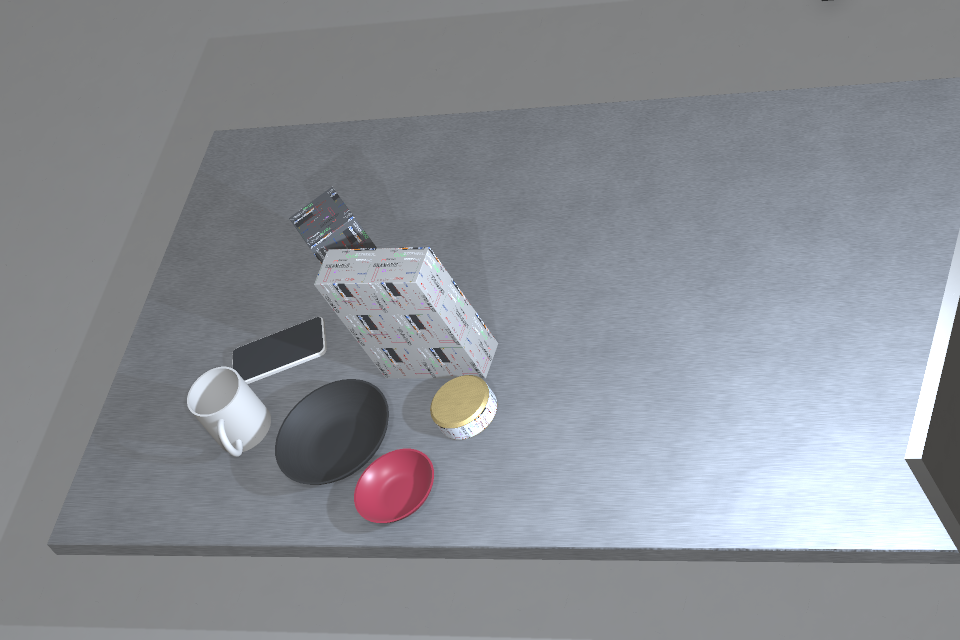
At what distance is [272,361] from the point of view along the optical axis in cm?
431.8

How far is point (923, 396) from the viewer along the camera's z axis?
3529mm

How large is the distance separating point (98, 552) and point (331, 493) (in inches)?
14.62

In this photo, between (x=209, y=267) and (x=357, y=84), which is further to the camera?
(x=357, y=84)

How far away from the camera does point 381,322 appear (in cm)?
409.4

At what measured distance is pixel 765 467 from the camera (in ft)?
12.602

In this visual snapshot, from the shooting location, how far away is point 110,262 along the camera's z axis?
5.610 meters

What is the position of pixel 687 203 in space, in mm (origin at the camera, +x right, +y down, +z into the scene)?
(277, -156, 4170)

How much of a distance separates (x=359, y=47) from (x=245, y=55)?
0.251 m

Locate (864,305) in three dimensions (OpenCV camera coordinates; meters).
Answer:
(0.484, -0.018, 3.930)

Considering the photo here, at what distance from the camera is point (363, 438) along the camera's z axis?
4.160 m

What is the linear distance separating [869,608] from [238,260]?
1031 mm

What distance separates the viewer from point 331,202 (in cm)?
413.4

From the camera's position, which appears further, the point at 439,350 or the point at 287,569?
the point at 287,569

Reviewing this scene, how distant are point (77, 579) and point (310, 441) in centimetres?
109.4

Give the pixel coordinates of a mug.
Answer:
[229, 410]

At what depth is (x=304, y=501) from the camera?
13.591 ft

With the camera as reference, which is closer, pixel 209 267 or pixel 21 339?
pixel 209 267

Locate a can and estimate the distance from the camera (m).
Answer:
(463, 407), 4.072 m
